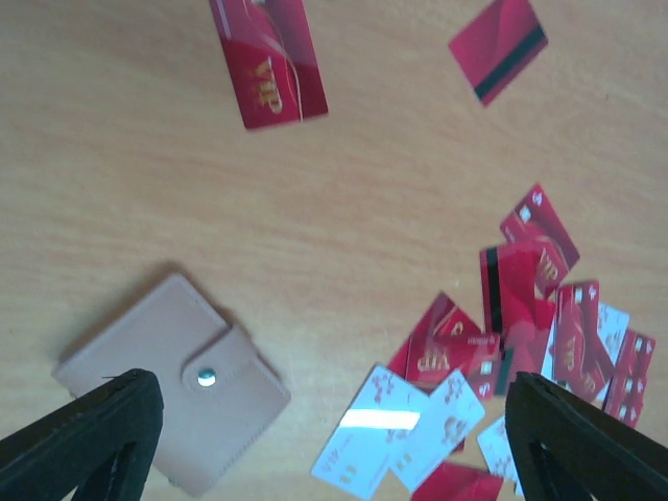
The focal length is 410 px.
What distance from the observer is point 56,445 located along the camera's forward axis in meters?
0.061

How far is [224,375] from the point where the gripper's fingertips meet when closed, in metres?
0.145

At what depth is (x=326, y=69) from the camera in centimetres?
24.9

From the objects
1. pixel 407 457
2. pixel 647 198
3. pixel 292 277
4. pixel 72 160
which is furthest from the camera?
pixel 647 198

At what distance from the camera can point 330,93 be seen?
252mm

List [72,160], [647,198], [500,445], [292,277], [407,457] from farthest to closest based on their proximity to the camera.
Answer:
[647,198] → [500,445] → [407,457] → [292,277] → [72,160]

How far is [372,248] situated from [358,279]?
0.073ft

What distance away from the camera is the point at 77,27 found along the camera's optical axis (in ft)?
0.650

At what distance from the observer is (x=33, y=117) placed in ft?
0.640

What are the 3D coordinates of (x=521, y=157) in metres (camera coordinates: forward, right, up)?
(0.317, 0.149, 0.070)

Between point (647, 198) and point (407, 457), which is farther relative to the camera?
point (647, 198)

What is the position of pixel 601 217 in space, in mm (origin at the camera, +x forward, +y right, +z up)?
(361, 241, 27)

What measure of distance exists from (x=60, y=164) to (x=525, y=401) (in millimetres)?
223

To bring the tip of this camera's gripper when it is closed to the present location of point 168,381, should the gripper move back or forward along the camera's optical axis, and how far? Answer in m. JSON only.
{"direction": "forward", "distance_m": 0.118}

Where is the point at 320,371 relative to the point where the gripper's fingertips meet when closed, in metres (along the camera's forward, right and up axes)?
(0.172, -0.007, -0.047)

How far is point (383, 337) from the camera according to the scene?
0.284 metres

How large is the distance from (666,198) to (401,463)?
1.171 feet

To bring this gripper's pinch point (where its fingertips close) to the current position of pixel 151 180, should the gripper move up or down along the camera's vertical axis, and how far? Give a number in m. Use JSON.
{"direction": "up", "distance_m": 0.070}

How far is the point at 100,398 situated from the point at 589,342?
0.410 metres

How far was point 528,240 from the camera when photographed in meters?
0.328

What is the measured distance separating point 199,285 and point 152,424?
0.148 m

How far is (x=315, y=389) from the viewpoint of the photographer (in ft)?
0.878

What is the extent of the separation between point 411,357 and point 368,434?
0.062 m

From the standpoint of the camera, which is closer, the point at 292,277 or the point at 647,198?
the point at 292,277

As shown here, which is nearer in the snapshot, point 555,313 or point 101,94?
point 101,94

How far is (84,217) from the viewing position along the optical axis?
20.7cm

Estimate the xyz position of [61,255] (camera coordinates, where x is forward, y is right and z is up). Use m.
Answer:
(0.205, -0.136, -0.004)
